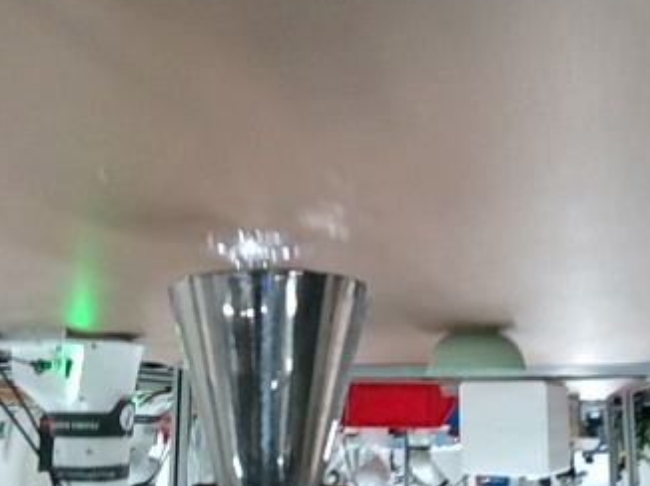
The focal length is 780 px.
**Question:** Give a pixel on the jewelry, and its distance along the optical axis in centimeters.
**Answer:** Not visible

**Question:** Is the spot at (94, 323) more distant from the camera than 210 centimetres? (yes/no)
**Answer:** No

